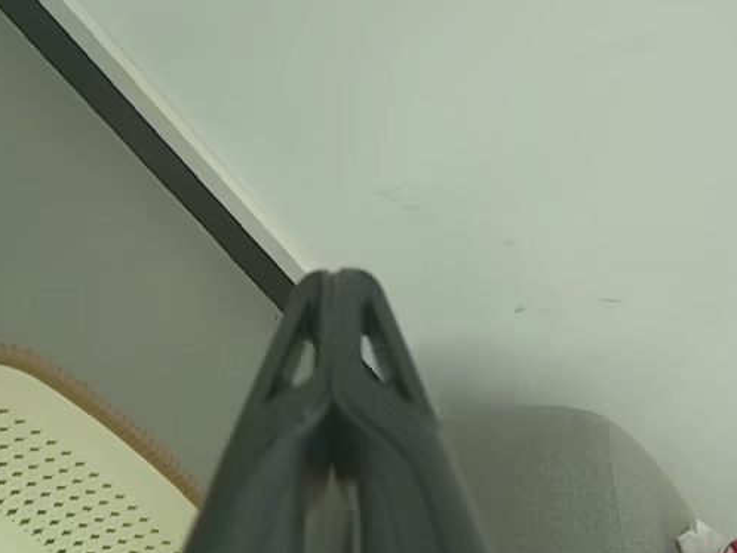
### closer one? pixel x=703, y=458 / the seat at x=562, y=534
The seat at x=562, y=534 is nearer the lens.

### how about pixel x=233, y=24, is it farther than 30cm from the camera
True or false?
true

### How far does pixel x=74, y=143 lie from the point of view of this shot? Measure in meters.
It's 0.686m away.

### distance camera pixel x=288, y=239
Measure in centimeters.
It's 78.9cm away.

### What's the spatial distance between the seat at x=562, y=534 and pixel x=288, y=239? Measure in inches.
I get 15.8in.

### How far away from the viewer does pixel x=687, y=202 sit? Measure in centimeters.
About 71.5cm.

